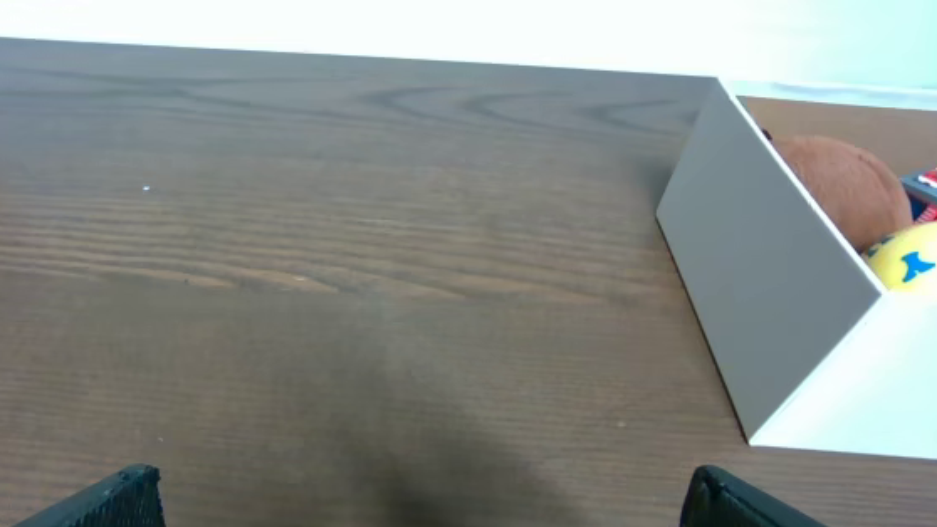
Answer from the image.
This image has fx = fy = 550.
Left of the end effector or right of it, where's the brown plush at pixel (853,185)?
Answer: right
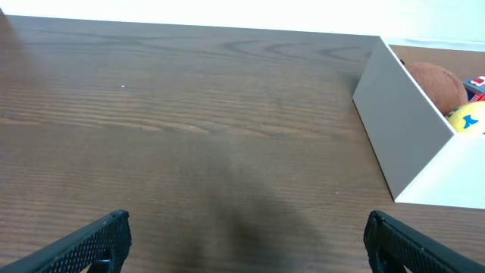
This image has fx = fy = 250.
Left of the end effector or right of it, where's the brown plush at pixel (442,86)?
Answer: right
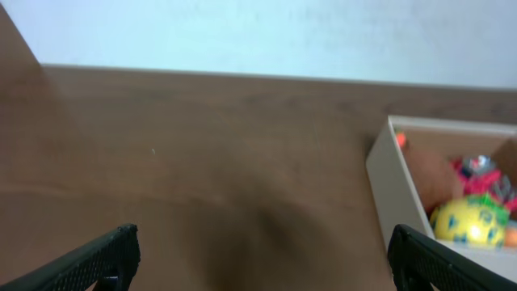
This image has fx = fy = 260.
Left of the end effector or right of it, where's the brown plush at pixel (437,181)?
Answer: right
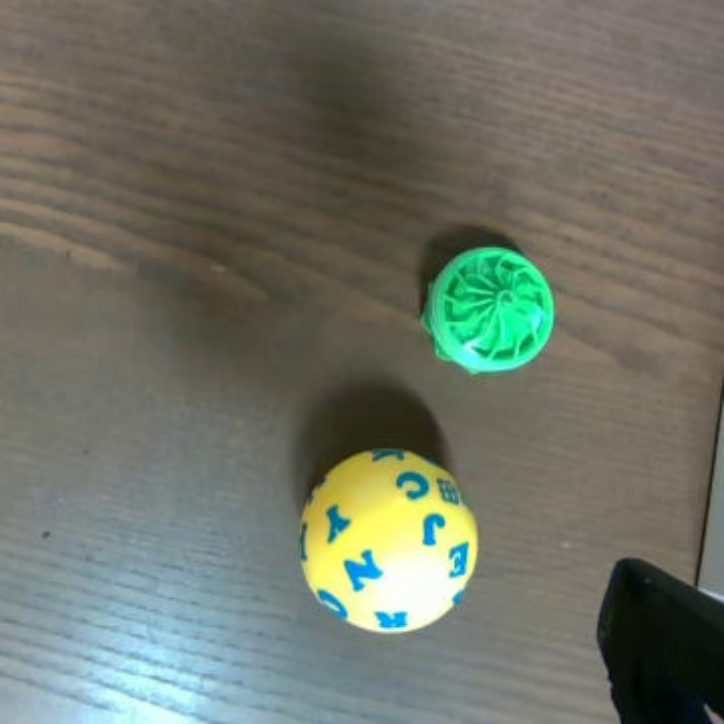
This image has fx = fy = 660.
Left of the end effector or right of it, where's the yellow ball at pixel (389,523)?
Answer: right
